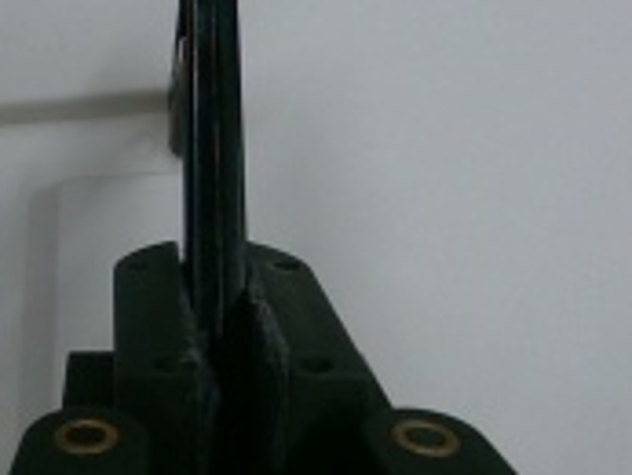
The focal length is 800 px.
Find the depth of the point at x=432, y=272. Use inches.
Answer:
~5.4in.
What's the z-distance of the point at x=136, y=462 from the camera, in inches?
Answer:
~2.6in.
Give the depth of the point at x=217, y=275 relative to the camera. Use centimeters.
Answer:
~9.2cm.
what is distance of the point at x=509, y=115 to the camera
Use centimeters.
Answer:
~14.8cm.
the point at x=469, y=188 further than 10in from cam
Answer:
No.
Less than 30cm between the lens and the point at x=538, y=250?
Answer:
Yes.
